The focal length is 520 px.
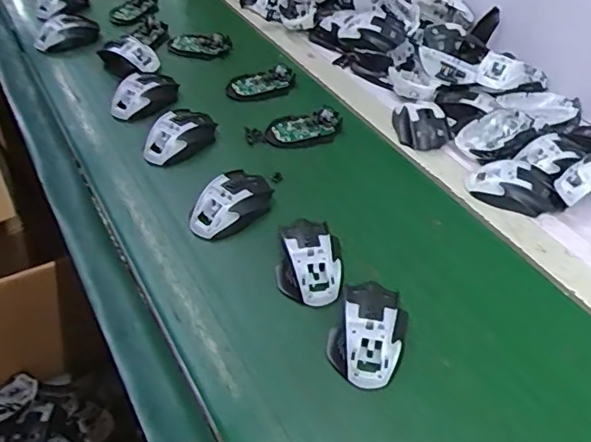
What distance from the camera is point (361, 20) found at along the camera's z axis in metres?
0.898

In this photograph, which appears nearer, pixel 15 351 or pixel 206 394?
pixel 206 394

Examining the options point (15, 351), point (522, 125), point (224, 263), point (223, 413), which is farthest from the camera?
point (15, 351)

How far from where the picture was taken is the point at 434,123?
76.5 cm

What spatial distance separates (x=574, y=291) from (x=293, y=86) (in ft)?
1.690

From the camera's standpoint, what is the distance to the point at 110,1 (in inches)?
39.60

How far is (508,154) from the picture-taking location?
2.392 feet

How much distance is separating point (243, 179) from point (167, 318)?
0.206 meters

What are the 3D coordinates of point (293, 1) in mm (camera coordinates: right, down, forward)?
(-4, -434, 1028)

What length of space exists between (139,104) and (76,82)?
15.1 centimetres

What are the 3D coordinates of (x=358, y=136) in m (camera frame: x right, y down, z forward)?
(0.094, -0.126, 0.781)

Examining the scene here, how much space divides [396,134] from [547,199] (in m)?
0.229

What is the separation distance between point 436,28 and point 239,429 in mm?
731

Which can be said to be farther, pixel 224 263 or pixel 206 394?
pixel 224 263

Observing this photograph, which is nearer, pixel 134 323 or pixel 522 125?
pixel 134 323

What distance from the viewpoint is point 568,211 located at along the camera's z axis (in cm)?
67.1

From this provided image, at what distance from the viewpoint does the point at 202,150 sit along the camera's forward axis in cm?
75.0

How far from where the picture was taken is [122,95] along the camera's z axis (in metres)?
0.794

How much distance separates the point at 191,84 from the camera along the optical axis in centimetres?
88.0

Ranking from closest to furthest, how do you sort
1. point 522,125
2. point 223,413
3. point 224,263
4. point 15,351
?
1. point 223,413
2. point 224,263
3. point 522,125
4. point 15,351

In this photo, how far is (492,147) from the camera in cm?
73.5

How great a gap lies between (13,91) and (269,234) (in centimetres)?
46.2

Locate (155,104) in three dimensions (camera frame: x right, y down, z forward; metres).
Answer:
(-0.223, -0.186, 0.828)
